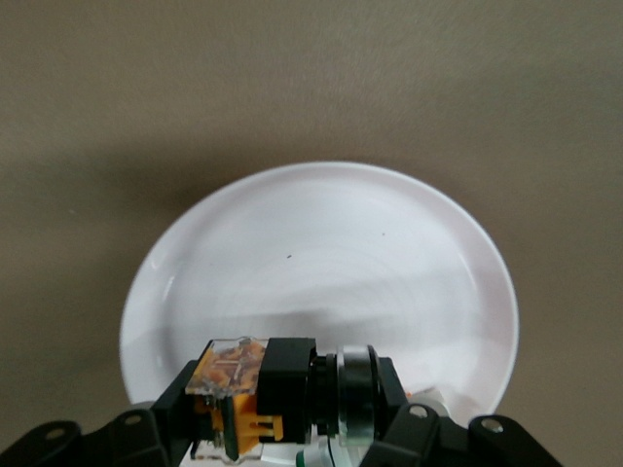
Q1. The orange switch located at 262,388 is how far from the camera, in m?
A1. 0.123

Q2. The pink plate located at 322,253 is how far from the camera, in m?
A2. 0.175

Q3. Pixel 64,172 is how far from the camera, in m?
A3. 0.162

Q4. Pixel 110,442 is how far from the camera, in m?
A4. 0.104

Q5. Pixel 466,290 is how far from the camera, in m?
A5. 0.183

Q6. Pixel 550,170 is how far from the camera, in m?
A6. 0.177

